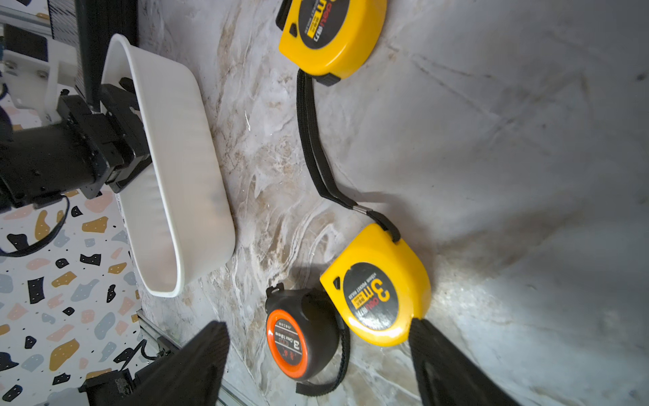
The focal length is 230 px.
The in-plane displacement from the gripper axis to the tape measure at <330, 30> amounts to 4 millimeters to the right and 109 millimeters up.
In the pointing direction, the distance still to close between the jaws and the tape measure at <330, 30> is 78 millimeters.
